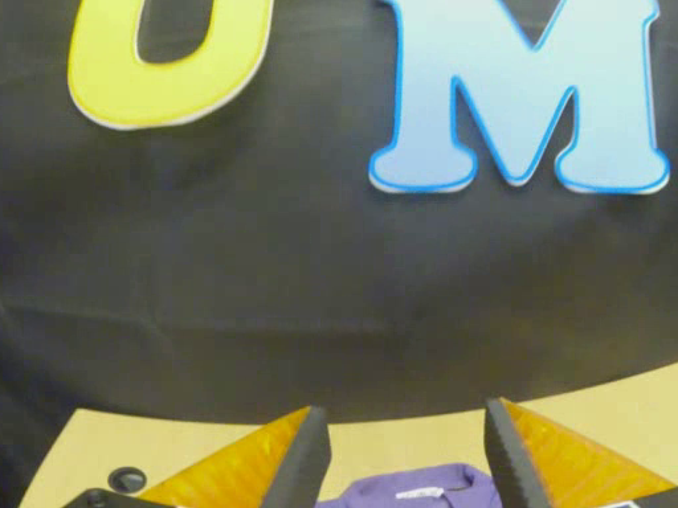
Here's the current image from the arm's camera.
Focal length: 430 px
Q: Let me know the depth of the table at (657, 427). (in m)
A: 0.45 m
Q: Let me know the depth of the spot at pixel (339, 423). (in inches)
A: 23 in
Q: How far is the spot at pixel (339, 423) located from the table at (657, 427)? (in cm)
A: 49 cm
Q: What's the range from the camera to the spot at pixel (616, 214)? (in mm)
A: 478 mm
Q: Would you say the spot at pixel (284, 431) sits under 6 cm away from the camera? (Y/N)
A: N
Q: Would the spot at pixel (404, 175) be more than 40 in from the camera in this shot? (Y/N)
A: N
